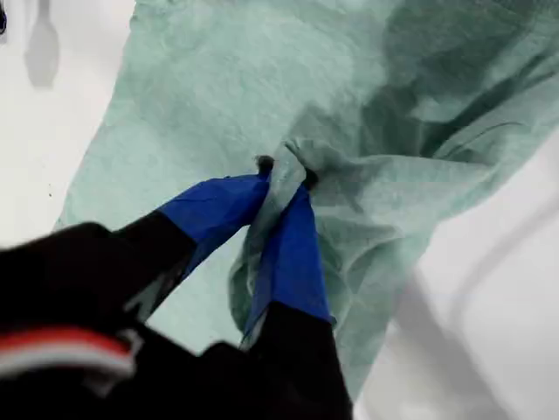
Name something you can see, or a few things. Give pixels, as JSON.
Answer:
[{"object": "green cloth", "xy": [367, 211]}]

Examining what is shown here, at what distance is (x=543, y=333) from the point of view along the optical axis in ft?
0.53

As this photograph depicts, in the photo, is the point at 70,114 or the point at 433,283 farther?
the point at 70,114

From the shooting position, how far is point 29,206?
389 mm

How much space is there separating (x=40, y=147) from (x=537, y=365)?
14.64 inches

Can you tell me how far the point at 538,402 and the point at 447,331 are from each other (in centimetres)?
4.1

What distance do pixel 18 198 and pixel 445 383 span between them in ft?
1.26

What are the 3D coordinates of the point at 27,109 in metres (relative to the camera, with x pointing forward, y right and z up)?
(0.362, -0.209, 0.084)

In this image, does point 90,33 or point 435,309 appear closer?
point 435,309

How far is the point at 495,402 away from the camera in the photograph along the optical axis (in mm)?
179

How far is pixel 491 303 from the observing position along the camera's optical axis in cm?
17.1

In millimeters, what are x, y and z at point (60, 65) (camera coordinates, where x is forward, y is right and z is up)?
(326, -163, 109)

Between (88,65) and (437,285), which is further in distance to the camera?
(88,65)

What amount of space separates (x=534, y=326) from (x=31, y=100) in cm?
37.9

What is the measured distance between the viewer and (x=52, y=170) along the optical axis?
1.167ft

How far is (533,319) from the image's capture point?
16.4 centimetres

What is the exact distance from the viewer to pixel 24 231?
405 millimetres

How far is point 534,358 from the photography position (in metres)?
0.17
